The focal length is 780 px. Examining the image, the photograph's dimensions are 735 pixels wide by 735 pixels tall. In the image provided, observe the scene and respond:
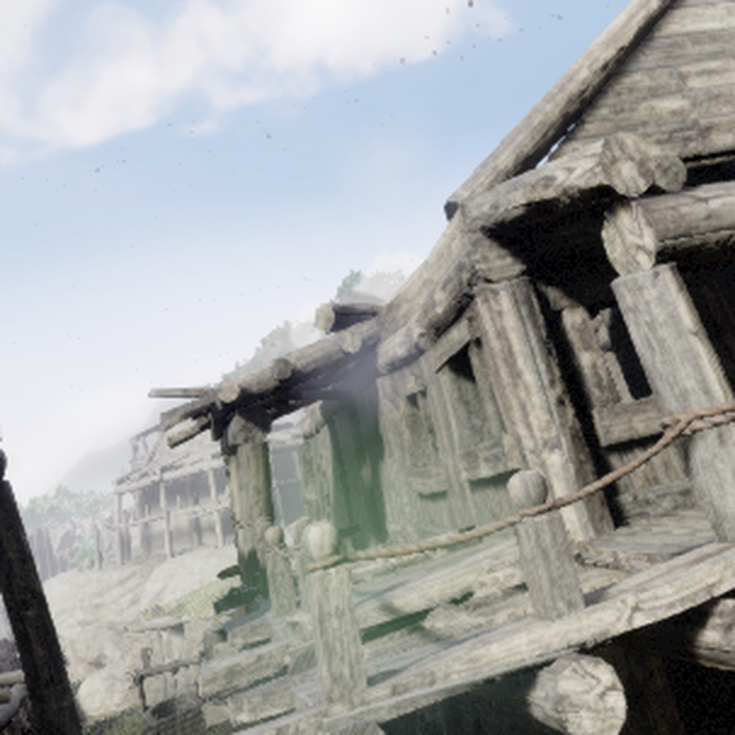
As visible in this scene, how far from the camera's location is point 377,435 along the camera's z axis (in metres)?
12.5

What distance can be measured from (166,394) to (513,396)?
22.0 ft

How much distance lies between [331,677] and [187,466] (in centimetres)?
4609

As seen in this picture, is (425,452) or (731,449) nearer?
(731,449)

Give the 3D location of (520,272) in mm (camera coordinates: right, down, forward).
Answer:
(1402, -893, 6991)

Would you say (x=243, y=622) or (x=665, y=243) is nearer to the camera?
(x=665, y=243)

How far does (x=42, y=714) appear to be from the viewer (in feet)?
30.7

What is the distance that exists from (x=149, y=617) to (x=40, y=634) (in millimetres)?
24697

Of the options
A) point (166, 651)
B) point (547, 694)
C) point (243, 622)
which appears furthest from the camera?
point (166, 651)

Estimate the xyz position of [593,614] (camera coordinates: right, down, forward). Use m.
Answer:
(1.09, 1.16, 3.95)

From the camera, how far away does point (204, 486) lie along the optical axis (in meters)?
50.5

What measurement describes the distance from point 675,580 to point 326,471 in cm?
1410

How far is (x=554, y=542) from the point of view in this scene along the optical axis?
4.12m

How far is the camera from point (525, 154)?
7.61m

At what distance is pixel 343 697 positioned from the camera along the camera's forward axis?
3843 millimetres

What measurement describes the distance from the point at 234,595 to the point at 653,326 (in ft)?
21.5

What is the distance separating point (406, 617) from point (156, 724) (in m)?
21.0

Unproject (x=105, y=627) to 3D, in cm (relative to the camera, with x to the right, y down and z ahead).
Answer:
(-1494, 1442, 4749)

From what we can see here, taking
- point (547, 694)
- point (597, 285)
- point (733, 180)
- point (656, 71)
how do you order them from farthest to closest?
point (656, 71)
point (597, 285)
point (733, 180)
point (547, 694)

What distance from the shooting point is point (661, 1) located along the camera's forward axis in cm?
830

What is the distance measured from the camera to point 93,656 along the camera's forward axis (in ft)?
149

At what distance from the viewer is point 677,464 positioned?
688 centimetres

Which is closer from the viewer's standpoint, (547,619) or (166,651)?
(547,619)
